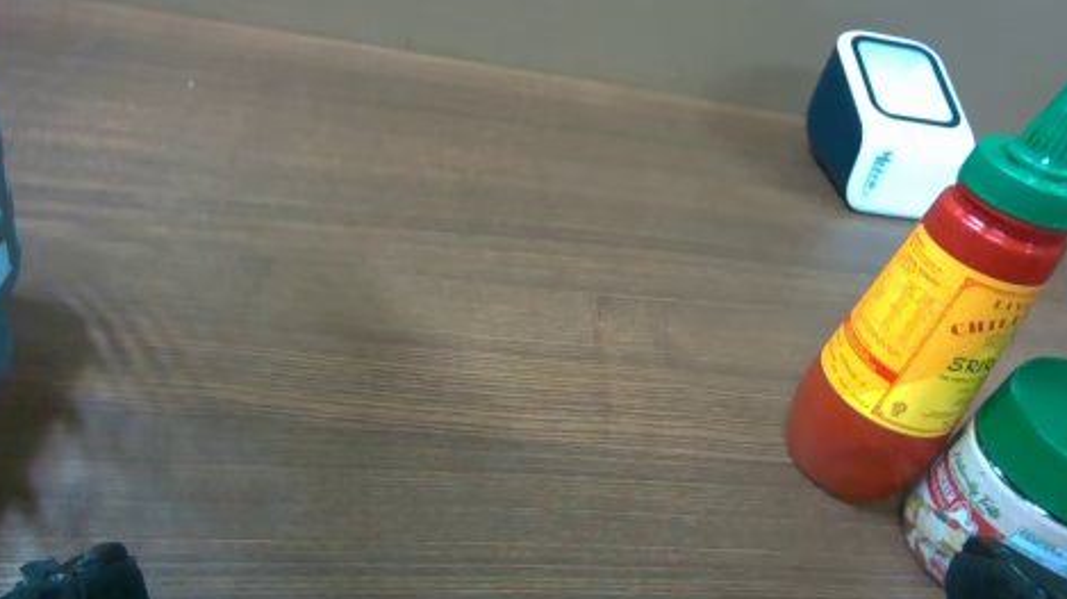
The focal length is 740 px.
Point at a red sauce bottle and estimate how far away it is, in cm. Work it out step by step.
Location: (897, 372)
Opposite edges: (907, 242), (1022, 319)
Size in pixels = sqrt((1022 - 907)**2 + (319 - 242)**2) = 138 px
Actual size ~ 4.7 cm
Distance from the camera = focal length * actual size / size in pixels = 740 * 4.7 / 138 = 25.2 cm
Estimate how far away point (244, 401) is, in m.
0.299
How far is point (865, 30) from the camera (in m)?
0.592
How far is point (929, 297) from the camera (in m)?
0.260
